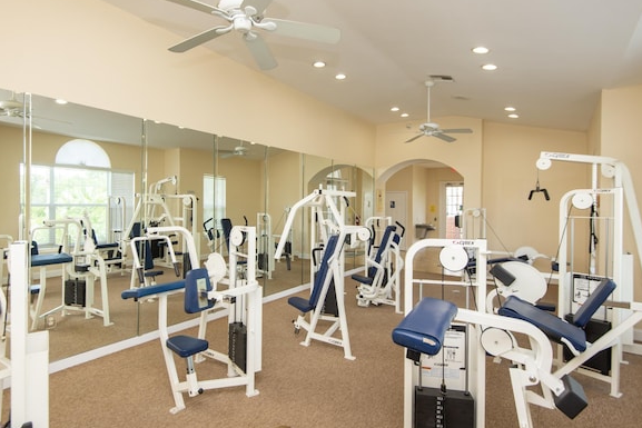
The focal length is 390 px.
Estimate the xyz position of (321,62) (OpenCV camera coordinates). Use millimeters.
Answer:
(0, -1773, 4528)

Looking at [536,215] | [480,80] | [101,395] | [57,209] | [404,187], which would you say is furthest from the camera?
[404,187]

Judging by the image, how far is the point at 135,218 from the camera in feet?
11.8

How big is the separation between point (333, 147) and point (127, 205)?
3903 mm

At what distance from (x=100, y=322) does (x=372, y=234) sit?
12.0 ft

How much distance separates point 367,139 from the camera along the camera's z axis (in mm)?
7725

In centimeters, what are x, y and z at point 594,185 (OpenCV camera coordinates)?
(233, -25, 331)

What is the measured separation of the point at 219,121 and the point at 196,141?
0.45m

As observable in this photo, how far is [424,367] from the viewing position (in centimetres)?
213

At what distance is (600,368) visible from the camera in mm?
2906

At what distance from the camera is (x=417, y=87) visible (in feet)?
17.2

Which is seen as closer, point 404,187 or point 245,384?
point 245,384

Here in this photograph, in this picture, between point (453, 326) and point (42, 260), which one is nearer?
point (453, 326)

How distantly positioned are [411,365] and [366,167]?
19.6 ft

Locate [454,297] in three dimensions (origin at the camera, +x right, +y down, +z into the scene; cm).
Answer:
(191, 119, 554)

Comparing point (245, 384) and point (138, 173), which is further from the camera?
point (138, 173)

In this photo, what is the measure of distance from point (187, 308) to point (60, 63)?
7.26ft

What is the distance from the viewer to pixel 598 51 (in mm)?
3229

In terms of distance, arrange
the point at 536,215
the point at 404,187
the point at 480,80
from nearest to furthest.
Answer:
the point at 480,80 < the point at 536,215 < the point at 404,187

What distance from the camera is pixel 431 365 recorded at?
84.1 inches

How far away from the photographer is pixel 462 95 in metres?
5.32

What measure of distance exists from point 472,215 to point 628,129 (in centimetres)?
281

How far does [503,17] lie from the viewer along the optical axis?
2889mm
